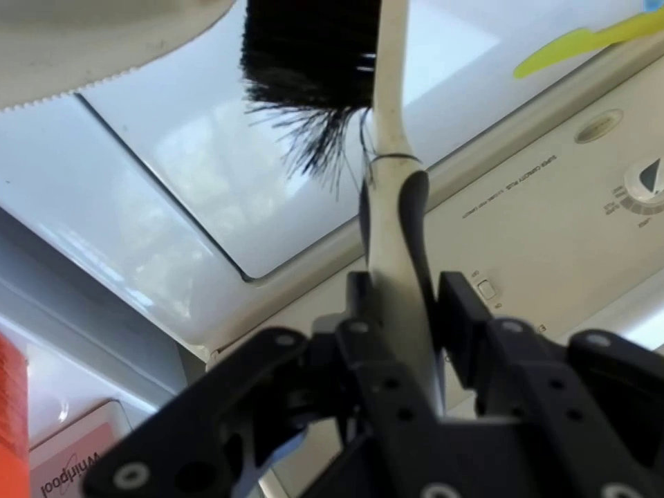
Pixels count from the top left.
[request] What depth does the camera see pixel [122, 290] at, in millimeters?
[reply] 396 millimeters
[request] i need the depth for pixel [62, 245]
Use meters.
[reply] 0.35 meters
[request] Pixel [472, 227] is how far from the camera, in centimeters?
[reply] 46 centimeters
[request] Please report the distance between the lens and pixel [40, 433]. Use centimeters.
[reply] 46 centimeters
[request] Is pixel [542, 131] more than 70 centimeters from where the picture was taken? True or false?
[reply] False
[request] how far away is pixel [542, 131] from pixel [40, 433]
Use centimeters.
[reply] 54 centimeters
